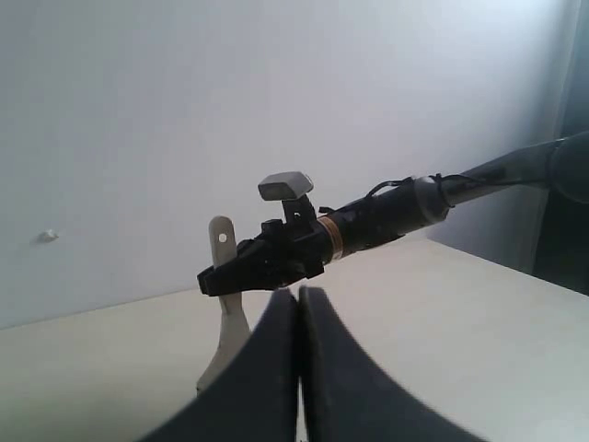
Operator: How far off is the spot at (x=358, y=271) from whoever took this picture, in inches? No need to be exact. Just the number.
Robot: 35
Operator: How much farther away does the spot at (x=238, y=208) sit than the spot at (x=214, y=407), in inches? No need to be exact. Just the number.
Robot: 29
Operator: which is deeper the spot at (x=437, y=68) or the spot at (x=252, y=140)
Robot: spot at (x=437, y=68)
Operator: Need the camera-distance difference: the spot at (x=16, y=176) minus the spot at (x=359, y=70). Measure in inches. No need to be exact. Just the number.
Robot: -12
